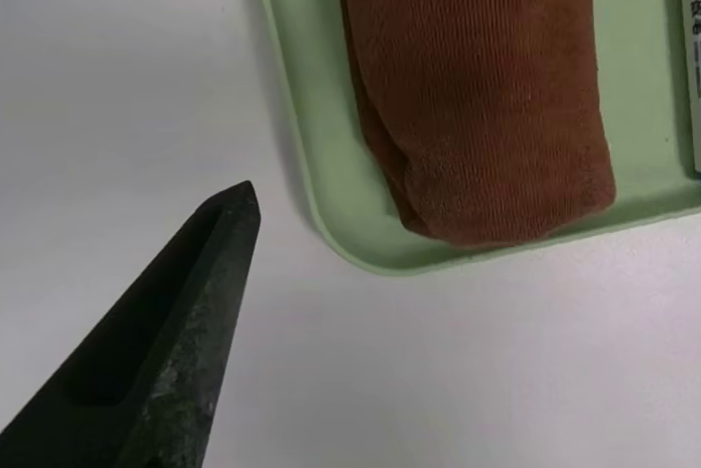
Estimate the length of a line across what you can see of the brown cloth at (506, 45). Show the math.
True size ≈ 7.8 cm
Edges: (350, 59), (593, 38)
Size in pixels = √((593 − 350)² + (59 − 38)²) = 244 px
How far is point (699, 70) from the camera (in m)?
0.242
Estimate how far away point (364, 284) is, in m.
0.255
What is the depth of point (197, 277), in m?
0.092
